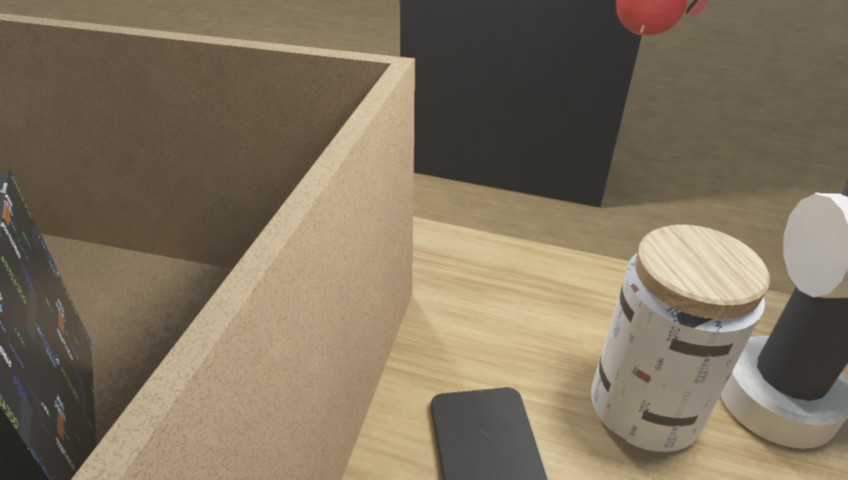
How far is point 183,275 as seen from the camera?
55.4 cm

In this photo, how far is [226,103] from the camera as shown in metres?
0.452

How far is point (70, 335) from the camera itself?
0.424 meters

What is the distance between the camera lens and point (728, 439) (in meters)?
0.429

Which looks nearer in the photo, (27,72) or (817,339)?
(817,339)

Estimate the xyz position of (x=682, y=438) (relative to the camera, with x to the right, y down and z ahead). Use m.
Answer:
(0.176, 0.135, 0.406)

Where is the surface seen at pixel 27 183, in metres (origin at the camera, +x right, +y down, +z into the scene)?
(-0.372, -0.053, 0.560)

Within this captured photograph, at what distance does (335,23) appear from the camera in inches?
128.63

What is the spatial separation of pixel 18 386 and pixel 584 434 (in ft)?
1.149

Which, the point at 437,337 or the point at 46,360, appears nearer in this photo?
the point at 46,360

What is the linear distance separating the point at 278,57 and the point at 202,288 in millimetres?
232

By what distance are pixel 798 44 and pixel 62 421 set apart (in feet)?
12.198

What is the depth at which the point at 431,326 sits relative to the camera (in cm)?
51.2

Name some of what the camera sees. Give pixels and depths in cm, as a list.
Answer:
- jar [677,334]: 34.9 cm

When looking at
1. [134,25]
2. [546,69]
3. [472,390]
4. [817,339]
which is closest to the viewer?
[817,339]

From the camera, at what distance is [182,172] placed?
505mm

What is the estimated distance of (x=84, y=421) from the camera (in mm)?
397

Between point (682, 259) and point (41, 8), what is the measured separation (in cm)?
403.2
